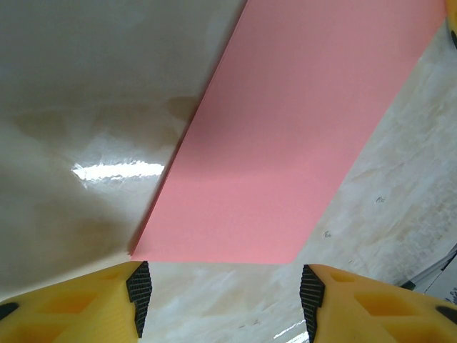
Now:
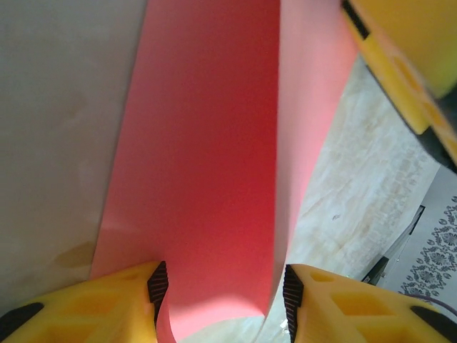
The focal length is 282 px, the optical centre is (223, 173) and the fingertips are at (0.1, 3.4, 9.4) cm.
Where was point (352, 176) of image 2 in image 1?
[405, 159]
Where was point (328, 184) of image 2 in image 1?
[383, 155]
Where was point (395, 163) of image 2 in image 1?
[448, 170]
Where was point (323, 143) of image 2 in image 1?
[389, 104]
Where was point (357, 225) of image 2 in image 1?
[396, 223]
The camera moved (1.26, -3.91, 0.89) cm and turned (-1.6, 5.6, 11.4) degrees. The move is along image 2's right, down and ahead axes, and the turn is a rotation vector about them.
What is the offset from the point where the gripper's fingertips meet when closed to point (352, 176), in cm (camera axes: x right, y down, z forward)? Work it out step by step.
Match in image 1: (405, 159)
Lens distortion: small
Corrected for the turn = (405, 159) rotated by (1.6, -5.6, -11.4) degrees = (362, 121)
Disparity in y = 121 - 176 = -55 px
Pixels from centre = 121 - 173 = -52 px
Depth = (focal length * move down - pixels from centre * move ahead) / disparity = (282 * (-3.91) - (-52) * 0.89) / (-55) = (-1102.62 - (-46.28)) / (-55) = -1056.34 / (-55) = 19.2 cm
Right of the camera = (x - centre x) * depth / focal length = (352 - 223) * 19.2 / 282 = 8.8 cm
Down from the camera = (y - centre y) * depth / focal length = (176 - 173) * 19.2 / 282 = 0.2 cm
Offset = (right, down, depth) - fingertips = (8.8, 0.2, 19.2) - (0.1, 3.4, 9.4) = (8.7, -3.2, 9.8) cm
Between the fingers? no
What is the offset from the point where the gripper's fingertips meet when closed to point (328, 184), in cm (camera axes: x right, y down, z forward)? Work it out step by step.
Match in image 1: (383, 155)
Lens distortion: small
Corrected for the turn = (383, 155) rotated by (1.6, -5.6, -11.4) degrees = (342, 121)
Disparity in y = 121 - 184 = -63 px
Pixels from centre = 121 - 173 = -52 px
Depth = (focal length * move down - pixels from centre * move ahead) / disparity = (282 * (-3.91) - (-52) * 0.89) / (-63) = (-1102.62 - (-46.28)) / (-63) = -1056.34 / (-63) = 16.8 cm
Right of the camera = (x - centre x) * depth / focal length = (328 - 223) * 16.8 / 282 = 6.3 cm
Down from the camera = (y - centre y) * depth / focal length = (184 - 173) * 16.8 / 282 = 0.7 cm
Offset = (right, down, depth) - fingertips = (6.3, 0.7, 16.8) - (0.1, 3.4, 9.4) = (6.2, -2.7, 7.4) cm
Between the fingers? no
